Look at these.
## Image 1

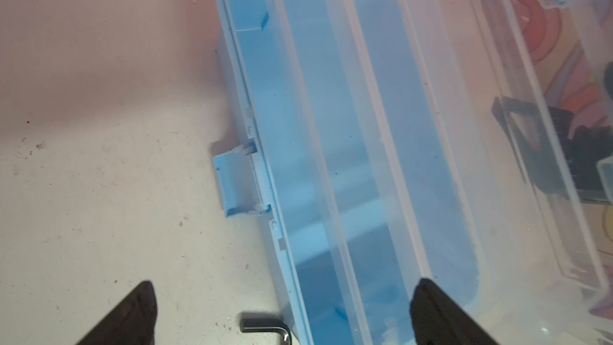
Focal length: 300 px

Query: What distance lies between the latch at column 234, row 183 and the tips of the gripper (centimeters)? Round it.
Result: approximately 16 cm
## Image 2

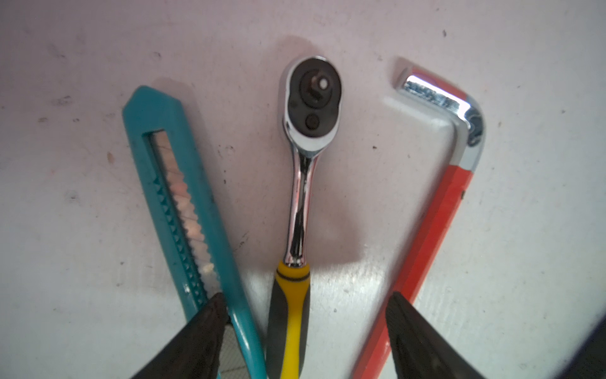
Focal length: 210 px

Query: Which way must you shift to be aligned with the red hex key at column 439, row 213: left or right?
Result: right
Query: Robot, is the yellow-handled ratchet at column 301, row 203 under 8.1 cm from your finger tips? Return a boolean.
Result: true
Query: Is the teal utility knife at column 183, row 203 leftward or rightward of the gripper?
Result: left
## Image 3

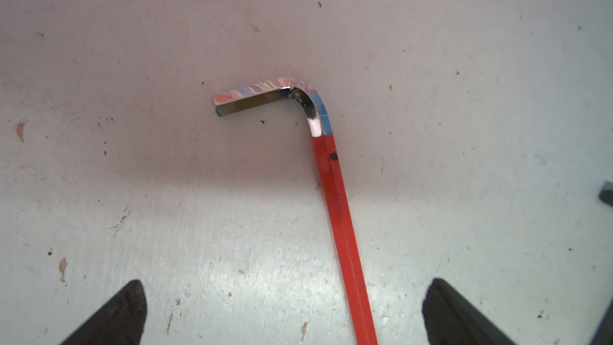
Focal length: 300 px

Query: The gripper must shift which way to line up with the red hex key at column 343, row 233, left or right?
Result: right
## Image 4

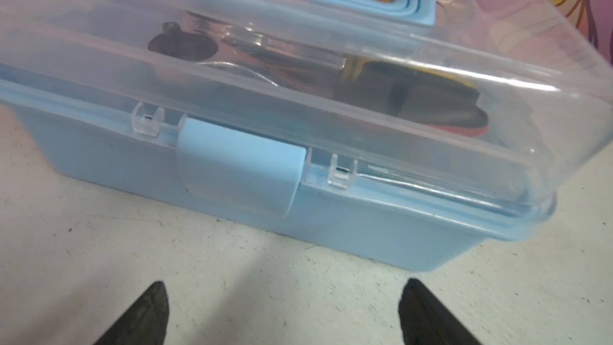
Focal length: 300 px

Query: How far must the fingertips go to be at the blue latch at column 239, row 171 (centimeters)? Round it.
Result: approximately 4 cm
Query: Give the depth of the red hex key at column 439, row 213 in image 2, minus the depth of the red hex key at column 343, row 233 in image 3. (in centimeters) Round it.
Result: -4 cm
